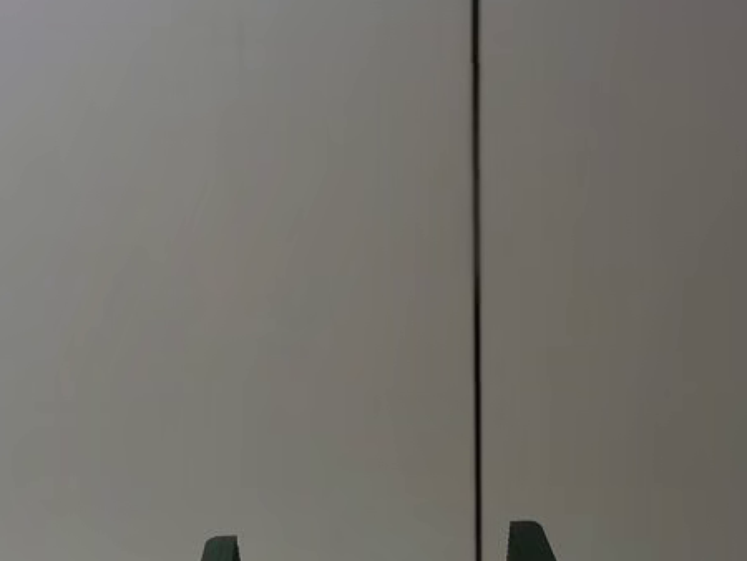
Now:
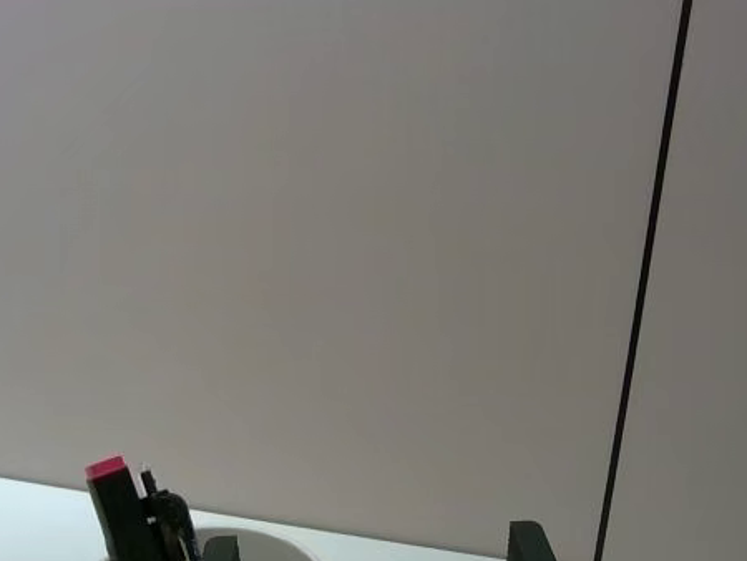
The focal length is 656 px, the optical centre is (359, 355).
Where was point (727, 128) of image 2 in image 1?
[525, 360]
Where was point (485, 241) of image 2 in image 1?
[340, 463]
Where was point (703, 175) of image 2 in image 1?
[512, 396]
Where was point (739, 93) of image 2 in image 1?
[529, 334]
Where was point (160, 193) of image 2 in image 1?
[23, 446]
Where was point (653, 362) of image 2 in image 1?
[498, 544]
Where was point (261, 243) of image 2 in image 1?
[132, 482]
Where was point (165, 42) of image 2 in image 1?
[14, 315]
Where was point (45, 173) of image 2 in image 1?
out of view
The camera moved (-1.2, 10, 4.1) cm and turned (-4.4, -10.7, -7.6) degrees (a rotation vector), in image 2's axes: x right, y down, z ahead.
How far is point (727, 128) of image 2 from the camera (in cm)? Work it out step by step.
In image 1: (525, 360)
Lens distortion: small
Corrected for the turn = (525, 360) rotated by (4.4, 10.7, 7.6) degrees = (665, 340)
Disparity in y = 340 - 128 = 212 px
Pixels from centre = 340 - 355 = -15 px
Depth = (focal length * move down - pixels from centre * move ahead) / disparity = (656 * 10 - (-15) * 4.1) / 212 = (6560 - (-61.5)) / 212 = 6621.5 / 212 = 31.2 cm
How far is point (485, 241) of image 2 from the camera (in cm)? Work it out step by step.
In image 1: (340, 463)
Lens distortion: small
Corrected for the turn = (340, 463) rotated by (4.4, 10.7, 7.6) degrees = (452, 417)
Disparity in y = 417 - 241 = 176 px
Pixels from centre = 417 - 355 = 62 px
Depth = (focal length * move down - pixels from centre * move ahead) / disparity = (656 * 10 - 62 * 4.1) / 176 = (6560 - 254.2) / 176 = 6305.8 / 176 = 35.8 cm
